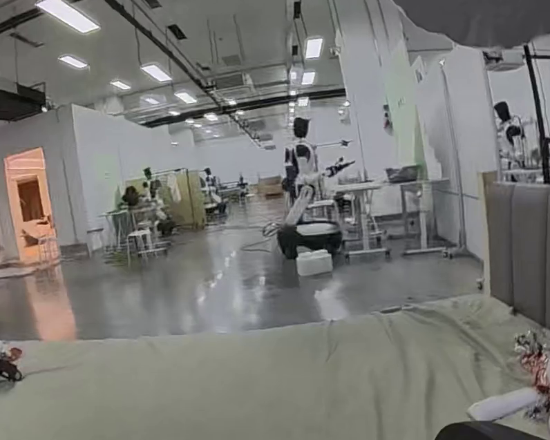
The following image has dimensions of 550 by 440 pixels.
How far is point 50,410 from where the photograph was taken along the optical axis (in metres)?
0.741

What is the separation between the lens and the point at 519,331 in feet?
2.785

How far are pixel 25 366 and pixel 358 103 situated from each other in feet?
18.773

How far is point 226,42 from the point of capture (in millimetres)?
7612

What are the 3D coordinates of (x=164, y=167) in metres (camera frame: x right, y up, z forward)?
(-2.119, 1.029, 7.316)

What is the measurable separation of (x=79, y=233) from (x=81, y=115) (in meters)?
2.297

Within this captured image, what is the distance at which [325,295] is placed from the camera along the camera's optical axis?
2.993 m

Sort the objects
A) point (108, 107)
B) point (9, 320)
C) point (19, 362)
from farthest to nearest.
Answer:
point (108, 107), point (9, 320), point (19, 362)

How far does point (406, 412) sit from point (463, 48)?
285.5 centimetres

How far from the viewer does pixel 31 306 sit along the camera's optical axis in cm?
365.2

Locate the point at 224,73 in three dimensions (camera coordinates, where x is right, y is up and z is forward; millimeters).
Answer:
(-973, 3043, 7749)

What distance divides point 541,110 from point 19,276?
6.707 metres

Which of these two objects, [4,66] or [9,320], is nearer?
[9,320]

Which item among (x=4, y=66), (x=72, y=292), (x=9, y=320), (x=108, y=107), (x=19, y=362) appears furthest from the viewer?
(x=108, y=107)

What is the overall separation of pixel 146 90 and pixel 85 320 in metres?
5.721

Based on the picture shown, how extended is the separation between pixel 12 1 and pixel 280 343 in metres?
7.251

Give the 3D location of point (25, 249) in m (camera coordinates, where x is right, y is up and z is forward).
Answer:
(-4.877, -0.543, 6.632)

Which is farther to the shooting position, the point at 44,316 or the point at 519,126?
the point at 519,126

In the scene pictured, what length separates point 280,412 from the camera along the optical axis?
719mm

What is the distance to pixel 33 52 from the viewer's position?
643.6cm

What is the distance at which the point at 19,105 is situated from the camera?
6.149 meters

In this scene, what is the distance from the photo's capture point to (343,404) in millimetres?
716

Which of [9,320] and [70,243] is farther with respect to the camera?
[70,243]
